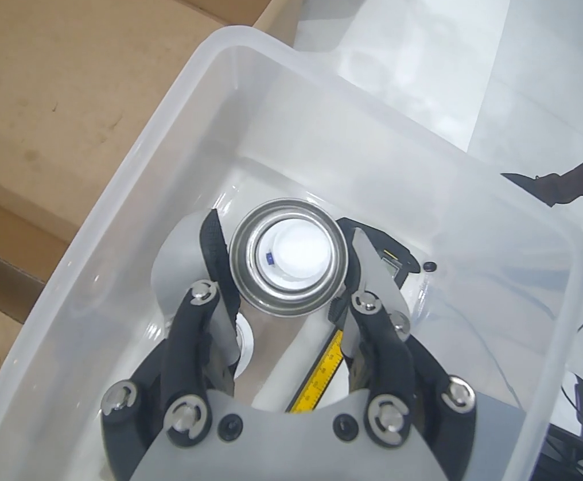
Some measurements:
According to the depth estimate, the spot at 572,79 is 120.6 cm from the camera.
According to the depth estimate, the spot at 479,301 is 16.8 cm from the camera.
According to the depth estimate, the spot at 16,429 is 9.0 cm from the camera.
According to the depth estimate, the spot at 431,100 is 23.0 cm from the camera.
